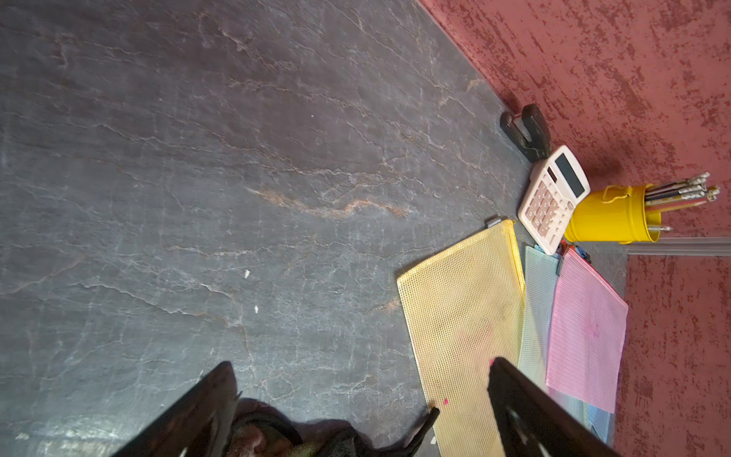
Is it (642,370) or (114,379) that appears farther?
(642,370)

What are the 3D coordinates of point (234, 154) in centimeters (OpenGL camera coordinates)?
(-10.7, 5.6, -21.3)

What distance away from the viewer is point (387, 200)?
292 millimetres

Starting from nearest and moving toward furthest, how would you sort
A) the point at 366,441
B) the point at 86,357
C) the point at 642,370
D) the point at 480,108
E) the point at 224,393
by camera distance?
the point at 224,393, the point at 86,357, the point at 366,441, the point at 480,108, the point at 642,370

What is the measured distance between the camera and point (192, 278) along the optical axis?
194 mm

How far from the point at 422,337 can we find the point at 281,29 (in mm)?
337

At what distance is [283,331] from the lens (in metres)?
0.226

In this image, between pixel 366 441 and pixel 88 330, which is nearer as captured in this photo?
pixel 88 330

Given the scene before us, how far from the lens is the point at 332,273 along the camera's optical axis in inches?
9.93

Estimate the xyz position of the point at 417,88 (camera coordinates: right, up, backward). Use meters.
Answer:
(0.069, 0.164, -0.325)

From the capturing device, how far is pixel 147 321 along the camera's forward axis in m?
0.179

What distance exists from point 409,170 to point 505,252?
0.214 m

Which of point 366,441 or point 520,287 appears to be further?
point 520,287

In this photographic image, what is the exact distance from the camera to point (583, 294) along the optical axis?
0.521 m

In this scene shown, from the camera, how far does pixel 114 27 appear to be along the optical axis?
7.02 inches

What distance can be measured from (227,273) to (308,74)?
188 mm

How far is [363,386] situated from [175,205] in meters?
0.232

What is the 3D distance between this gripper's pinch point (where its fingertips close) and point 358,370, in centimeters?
18.7

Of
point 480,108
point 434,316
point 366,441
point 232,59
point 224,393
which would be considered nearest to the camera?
point 224,393

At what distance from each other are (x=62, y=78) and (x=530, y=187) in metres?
0.547

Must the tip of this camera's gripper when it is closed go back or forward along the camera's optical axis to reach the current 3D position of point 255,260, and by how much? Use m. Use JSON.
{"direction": "forward", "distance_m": 0.121}

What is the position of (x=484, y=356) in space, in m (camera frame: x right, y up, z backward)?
(0.173, -0.173, -0.363)

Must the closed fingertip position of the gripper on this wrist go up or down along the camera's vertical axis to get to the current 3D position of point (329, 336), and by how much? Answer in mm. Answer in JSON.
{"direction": "down", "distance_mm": 49}

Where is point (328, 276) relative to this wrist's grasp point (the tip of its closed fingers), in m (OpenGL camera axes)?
(-0.034, 0.005, -0.155)

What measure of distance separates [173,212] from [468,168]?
0.351 m

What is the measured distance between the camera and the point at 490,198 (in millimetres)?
393

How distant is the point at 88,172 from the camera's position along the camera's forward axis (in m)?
0.168
